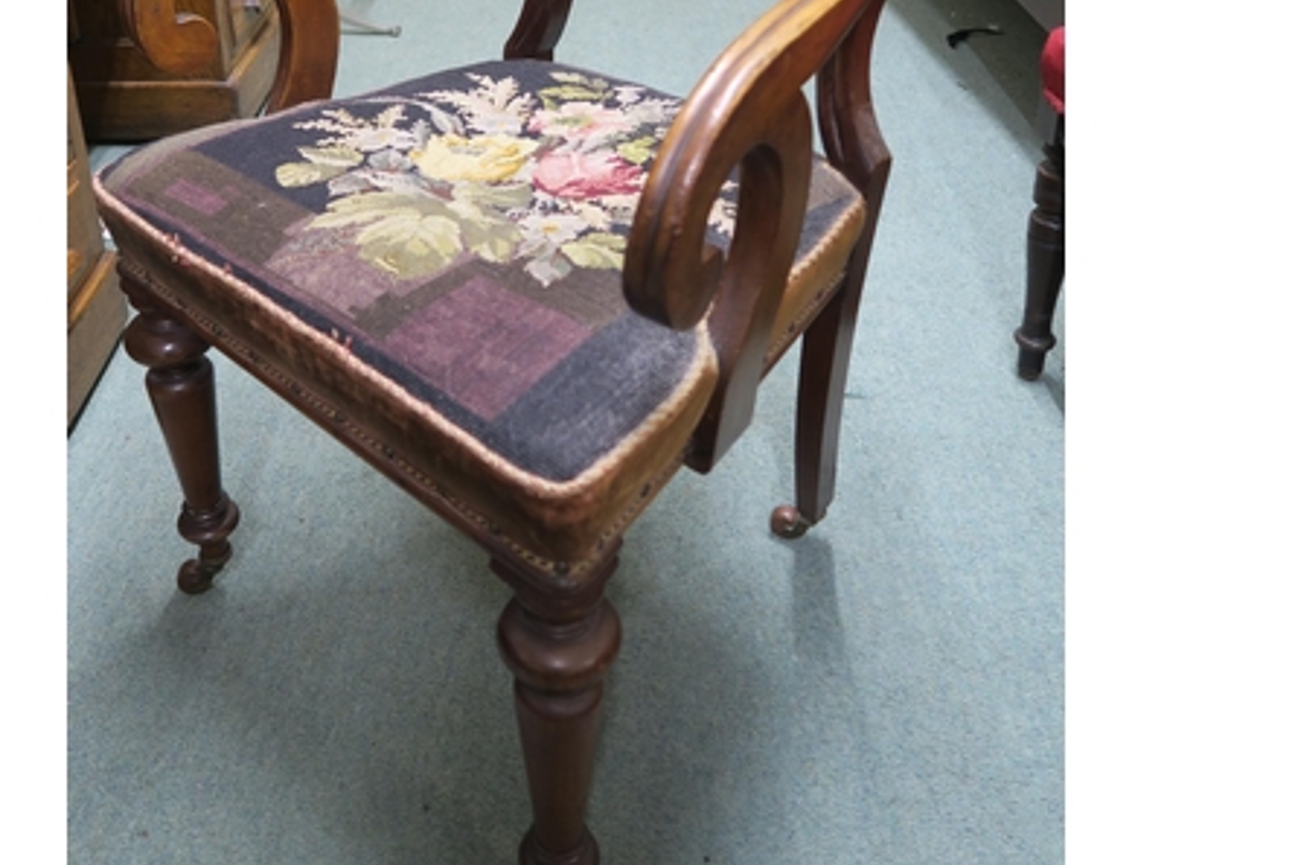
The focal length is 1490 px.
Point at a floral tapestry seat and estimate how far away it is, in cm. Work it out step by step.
Position in the image: (455, 283)
Edges: (106, 173), (775, 353)
Size in pixels = sqrt((775 - 106)^2 + (353 - 173)^2) = 693 px
Real size ≈ 43.2 cm
Depth = focal length * real size / size in pixels = 1490 * 43.2 / 693 = 92.9 cm
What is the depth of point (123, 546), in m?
1.288
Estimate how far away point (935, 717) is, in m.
1.127
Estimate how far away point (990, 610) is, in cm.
121.2
